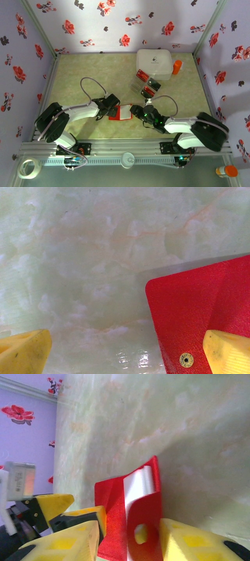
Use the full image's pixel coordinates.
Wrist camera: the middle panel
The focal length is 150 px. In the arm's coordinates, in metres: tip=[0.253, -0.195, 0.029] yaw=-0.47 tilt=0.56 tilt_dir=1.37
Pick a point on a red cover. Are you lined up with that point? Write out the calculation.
Red cover: at (195, 312)
Where the gripper would land: (130, 321)
Gap right in the picture ≈ 0.042 m
Gap up in the picture ≈ 0.010 m
Picture right, in the arm's axes = (cos(yaw), sin(yaw)) = (cos(-0.47), sin(-0.47)) = (0.892, -0.453)
Picture up, in the arm's axes = (-sin(yaw), cos(yaw)) = (0.453, 0.892)
Move = gap right × picture right + gap up × picture up = 0.042 × (0.892, -0.453) + 0.010 × (0.453, 0.892) = (0.042, -0.010) m
Target = tip + move = (0.253, -0.195) + (0.042, -0.010) = (0.295, -0.205) m
Length of the move = √(0.042² + (-0.010)²) = 0.043 m
Lined up (within 0.02 m)? 0.043 ≥ 0.02, so no
